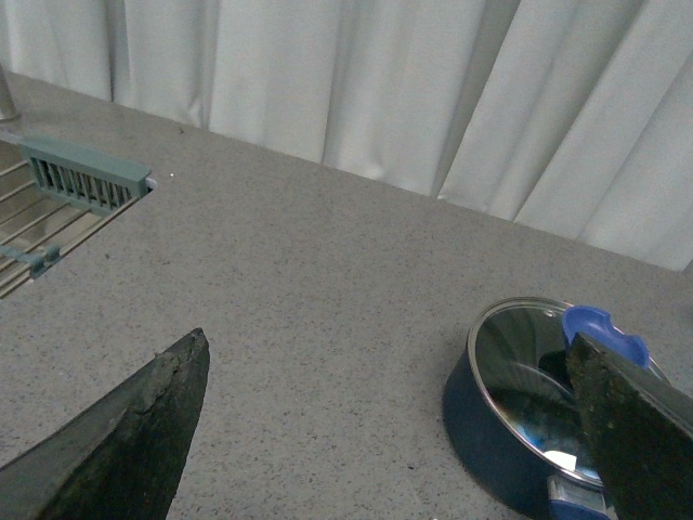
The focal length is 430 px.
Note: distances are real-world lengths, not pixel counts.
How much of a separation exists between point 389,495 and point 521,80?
0.501 meters

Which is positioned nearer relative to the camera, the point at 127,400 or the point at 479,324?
the point at 127,400

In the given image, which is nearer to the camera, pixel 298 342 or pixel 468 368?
pixel 468 368

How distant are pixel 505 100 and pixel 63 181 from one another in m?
0.631

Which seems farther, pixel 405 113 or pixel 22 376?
pixel 405 113

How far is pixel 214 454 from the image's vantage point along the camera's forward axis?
0.326 meters

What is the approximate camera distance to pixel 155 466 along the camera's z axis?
7.7 centimetres

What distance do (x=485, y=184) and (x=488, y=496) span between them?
0.448 metres

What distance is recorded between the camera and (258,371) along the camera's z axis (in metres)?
0.388

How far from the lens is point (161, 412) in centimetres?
7.7

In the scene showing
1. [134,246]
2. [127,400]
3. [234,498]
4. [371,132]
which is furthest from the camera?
[371,132]

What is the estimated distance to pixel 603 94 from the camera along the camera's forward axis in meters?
0.522

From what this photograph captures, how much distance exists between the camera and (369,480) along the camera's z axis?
33.2 centimetres

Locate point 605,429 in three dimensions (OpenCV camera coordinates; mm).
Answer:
(52, 33, 86)

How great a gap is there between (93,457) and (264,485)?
28.6 centimetres

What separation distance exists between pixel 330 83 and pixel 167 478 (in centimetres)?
62.5

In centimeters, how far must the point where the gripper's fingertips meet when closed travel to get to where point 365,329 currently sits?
35.0

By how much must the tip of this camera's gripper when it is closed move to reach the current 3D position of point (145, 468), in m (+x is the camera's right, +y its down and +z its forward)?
(-0.045, 0.016, -0.028)

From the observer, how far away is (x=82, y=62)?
712 mm

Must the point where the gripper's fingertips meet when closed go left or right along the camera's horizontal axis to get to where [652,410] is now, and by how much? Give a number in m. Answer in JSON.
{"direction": "right", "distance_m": 0.043}

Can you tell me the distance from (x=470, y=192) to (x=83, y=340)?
0.542m

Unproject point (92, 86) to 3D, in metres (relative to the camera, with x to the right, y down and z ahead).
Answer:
(-0.436, -0.311, 0.736)

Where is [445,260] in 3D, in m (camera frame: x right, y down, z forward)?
(0.131, -0.009, 0.570)

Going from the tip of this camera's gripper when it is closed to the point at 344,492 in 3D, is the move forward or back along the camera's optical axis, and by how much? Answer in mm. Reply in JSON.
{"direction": "forward", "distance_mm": 220}

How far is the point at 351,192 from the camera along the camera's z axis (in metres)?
0.654

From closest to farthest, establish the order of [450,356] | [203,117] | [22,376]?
[22,376], [450,356], [203,117]

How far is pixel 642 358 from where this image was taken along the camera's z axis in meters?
0.294
